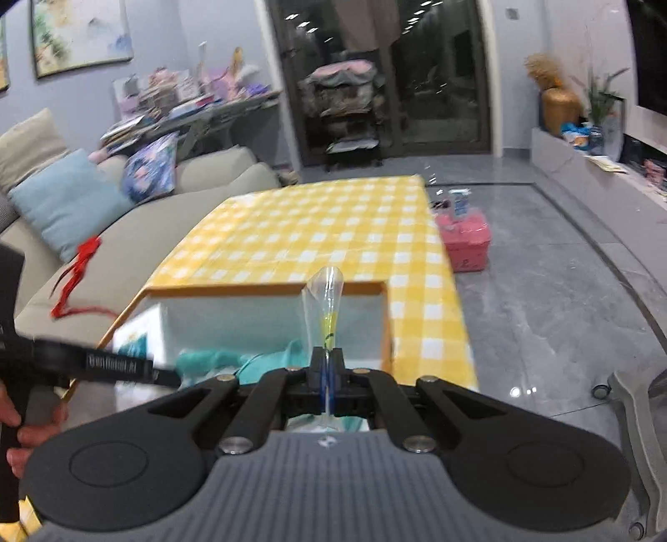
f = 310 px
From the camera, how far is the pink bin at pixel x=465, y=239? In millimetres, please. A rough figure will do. 988
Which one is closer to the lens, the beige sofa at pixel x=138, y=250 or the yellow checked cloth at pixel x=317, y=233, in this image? yellow checked cloth
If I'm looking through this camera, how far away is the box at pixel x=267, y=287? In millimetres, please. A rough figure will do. 304
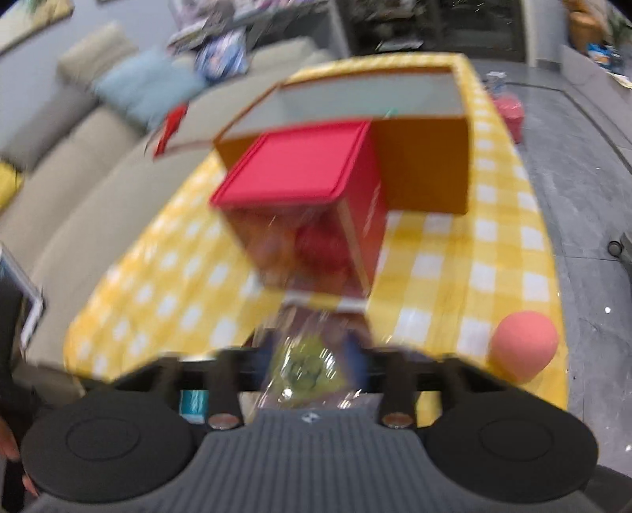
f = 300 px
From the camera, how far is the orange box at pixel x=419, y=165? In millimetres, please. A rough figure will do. 261
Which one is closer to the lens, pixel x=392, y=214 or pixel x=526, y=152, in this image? pixel x=392, y=214
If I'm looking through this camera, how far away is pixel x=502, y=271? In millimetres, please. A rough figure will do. 235
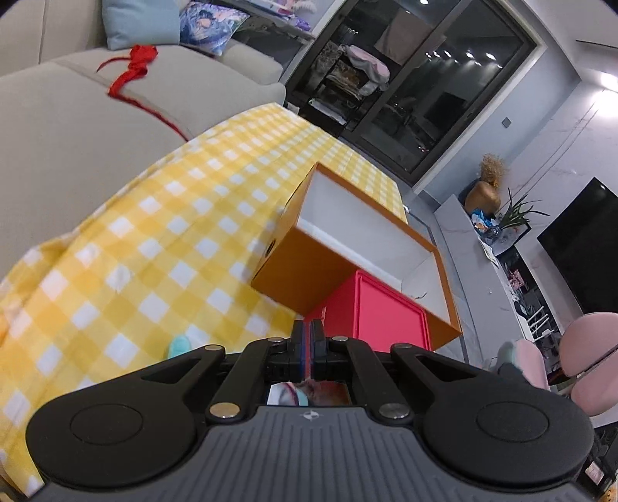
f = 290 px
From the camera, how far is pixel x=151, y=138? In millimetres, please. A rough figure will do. 460
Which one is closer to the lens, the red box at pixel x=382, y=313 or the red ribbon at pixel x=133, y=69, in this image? red box
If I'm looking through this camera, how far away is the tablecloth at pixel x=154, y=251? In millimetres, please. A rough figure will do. 314
